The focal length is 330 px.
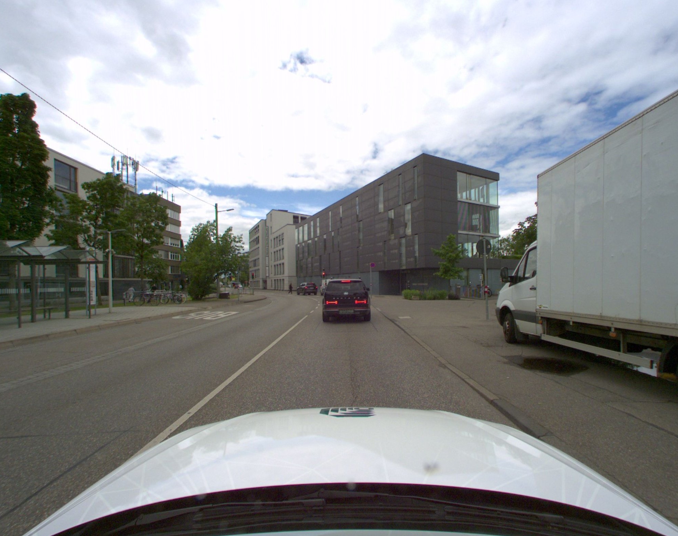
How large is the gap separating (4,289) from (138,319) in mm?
4157

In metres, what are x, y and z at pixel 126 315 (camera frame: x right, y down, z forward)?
(-9.88, 2.19, 15.47)

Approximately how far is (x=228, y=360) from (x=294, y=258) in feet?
221

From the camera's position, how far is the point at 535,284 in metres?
6.10

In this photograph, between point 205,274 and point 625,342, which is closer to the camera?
point 625,342

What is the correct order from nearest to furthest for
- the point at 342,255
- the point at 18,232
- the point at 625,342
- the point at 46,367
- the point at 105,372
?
the point at 625,342 < the point at 105,372 < the point at 46,367 < the point at 18,232 < the point at 342,255

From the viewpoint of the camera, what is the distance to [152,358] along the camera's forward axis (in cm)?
712

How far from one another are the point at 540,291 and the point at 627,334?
1418 millimetres

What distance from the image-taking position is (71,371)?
6.32 metres

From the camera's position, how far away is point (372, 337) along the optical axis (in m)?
8.89

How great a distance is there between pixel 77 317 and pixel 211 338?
8.90m

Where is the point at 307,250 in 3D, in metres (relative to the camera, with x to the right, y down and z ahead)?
(-5.62, -3.02, 60.80)

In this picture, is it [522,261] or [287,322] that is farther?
[287,322]

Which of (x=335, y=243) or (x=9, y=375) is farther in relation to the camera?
(x=335, y=243)

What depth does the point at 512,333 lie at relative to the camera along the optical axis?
24.0ft

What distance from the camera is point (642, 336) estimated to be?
4544 mm

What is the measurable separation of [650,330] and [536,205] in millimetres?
3030

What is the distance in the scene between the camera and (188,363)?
6.48 metres

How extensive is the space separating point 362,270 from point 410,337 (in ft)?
108

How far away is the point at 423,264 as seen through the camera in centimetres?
3043

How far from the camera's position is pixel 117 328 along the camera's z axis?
12241 millimetres

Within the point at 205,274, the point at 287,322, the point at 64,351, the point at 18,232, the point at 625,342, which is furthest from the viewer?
the point at 205,274

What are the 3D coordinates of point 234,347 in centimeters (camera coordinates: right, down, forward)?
(-252, 191, 798)
